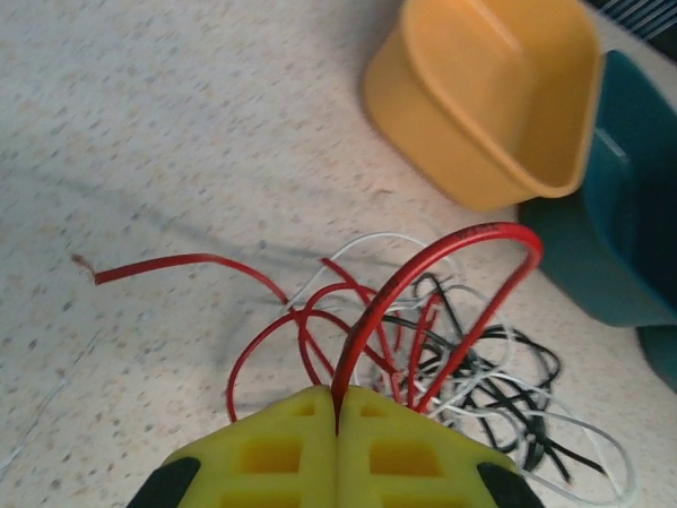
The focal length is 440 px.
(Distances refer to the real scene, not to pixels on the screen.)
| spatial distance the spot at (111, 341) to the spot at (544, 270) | 30 cm |
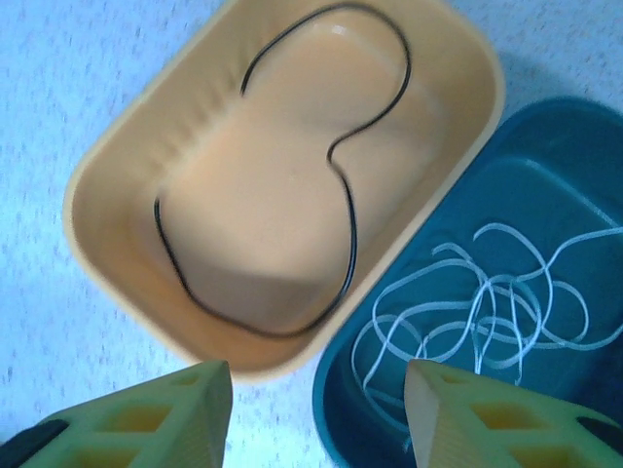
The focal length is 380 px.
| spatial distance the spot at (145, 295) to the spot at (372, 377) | 15 cm |
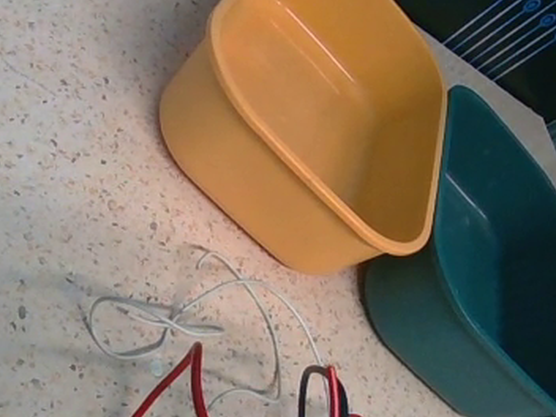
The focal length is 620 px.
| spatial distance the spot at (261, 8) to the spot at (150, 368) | 30 cm |
